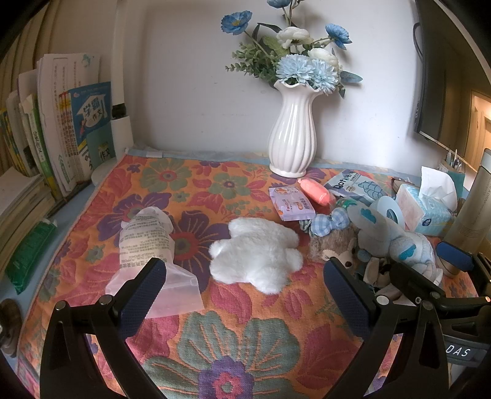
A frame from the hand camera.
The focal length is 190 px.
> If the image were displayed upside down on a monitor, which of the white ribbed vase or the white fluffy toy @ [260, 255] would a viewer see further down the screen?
The white ribbed vase
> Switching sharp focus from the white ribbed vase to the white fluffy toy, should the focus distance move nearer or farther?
Nearer
